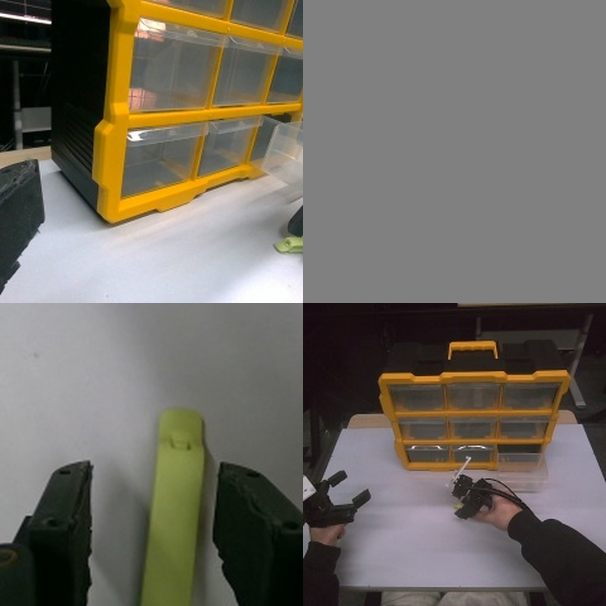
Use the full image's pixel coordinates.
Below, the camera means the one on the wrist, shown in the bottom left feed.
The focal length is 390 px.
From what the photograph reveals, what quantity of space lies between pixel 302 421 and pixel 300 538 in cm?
6.5

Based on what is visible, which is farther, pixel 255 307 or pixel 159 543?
pixel 255 307

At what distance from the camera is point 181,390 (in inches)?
4.93

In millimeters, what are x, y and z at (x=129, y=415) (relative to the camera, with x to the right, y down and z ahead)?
(-7, -12, 123)

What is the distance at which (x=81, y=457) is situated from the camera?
12.0 cm

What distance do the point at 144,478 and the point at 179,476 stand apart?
0.01 metres

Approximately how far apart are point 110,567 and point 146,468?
32 mm

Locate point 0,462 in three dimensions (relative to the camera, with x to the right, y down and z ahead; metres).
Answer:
(-0.047, 0.003, 0.118)

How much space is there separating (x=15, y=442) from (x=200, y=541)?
64mm

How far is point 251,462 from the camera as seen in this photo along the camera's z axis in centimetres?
12.3

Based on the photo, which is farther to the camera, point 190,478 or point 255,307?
point 255,307

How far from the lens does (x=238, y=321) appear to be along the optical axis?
0.426ft

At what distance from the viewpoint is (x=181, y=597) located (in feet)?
0.35

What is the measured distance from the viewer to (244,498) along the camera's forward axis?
8.2cm

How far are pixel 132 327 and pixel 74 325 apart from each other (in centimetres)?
1.9

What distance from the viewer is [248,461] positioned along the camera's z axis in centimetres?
12.3

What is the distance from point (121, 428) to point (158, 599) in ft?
0.17

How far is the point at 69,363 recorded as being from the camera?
0.406 feet

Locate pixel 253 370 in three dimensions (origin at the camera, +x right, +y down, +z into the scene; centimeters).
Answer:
(3.2, -2.6, 12.8)

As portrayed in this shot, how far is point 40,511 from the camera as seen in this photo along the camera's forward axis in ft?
0.24

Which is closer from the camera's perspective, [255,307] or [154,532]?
[154,532]
